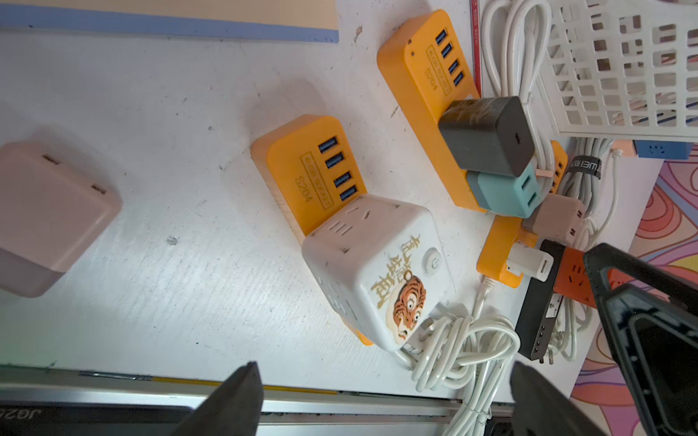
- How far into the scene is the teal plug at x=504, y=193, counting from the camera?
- 0.219 m
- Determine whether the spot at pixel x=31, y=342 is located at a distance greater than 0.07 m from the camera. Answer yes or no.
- Yes
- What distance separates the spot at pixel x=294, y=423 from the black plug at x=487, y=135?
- 0.253 m
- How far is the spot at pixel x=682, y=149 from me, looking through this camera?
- 0.382 m
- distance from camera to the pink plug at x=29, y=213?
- 0.131 m
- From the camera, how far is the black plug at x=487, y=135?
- 0.187 m
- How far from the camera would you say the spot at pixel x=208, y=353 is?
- 0.204 m
